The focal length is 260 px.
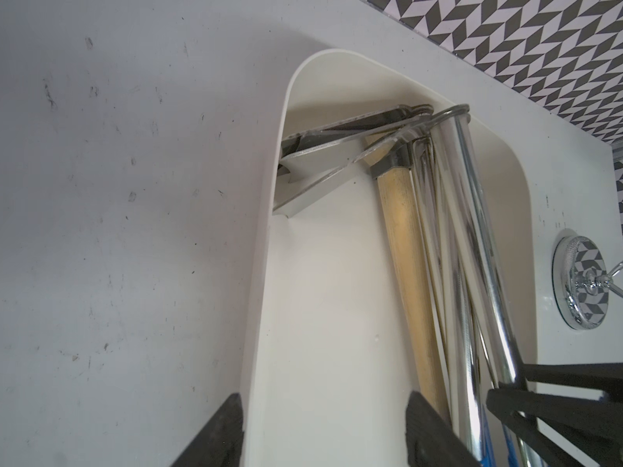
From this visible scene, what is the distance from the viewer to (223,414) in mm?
77

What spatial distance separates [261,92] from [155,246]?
0.159m

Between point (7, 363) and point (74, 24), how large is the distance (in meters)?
0.213

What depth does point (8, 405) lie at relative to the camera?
0.139 m

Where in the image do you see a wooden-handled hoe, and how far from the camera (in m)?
[407, 258], 0.260 m

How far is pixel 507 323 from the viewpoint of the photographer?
20.0 centimetres

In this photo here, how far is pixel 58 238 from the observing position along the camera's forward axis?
0.527ft

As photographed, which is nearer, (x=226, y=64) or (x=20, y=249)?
(x=20, y=249)

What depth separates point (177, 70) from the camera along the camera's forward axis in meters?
0.212

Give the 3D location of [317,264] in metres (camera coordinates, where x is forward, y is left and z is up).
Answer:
(0.241, -0.006, -0.027)

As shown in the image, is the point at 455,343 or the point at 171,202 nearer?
the point at 171,202

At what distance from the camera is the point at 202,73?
22.1 centimetres

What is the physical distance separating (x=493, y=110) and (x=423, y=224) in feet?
1.074

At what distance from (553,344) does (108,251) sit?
59.4 cm

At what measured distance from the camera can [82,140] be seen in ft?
0.573

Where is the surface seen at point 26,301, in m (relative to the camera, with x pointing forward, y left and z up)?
(0.149, 0.172, -0.039)

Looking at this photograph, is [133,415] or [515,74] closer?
[133,415]

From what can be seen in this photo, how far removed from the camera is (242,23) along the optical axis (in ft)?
0.808
